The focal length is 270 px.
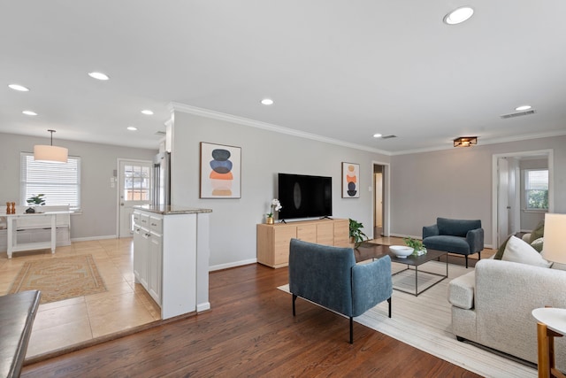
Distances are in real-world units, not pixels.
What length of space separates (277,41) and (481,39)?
63.0 inches

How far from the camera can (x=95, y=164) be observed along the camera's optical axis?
6.67 m

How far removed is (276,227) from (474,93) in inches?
125

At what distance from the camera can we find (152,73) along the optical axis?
2756 millimetres

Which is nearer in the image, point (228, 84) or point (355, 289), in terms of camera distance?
point (355, 289)

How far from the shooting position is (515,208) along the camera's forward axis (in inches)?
276

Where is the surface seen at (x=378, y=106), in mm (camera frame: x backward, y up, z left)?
(-3793, 1152, -1344)

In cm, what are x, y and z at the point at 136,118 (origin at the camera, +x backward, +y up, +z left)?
(-448, 117, 242)

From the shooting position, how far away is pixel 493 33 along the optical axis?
2.04 meters

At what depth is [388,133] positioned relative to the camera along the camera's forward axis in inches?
213

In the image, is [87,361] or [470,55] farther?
[470,55]

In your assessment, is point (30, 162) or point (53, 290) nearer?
point (53, 290)

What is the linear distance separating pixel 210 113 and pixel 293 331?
314 centimetres

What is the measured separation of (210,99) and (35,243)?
4900 mm

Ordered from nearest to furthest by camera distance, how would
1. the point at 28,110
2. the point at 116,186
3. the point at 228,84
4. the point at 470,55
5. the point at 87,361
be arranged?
the point at 87,361
the point at 470,55
the point at 228,84
the point at 28,110
the point at 116,186

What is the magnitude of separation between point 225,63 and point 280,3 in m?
0.96

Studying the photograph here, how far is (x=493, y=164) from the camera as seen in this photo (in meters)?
5.98

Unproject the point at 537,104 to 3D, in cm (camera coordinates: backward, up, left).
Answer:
(-362, 114, -340)

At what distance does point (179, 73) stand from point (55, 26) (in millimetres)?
988

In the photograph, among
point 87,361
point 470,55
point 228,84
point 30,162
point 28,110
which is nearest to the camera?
point 87,361

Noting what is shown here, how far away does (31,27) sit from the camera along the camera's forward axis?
200 cm

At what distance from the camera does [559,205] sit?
5203 millimetres

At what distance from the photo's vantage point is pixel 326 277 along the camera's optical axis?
234 cm
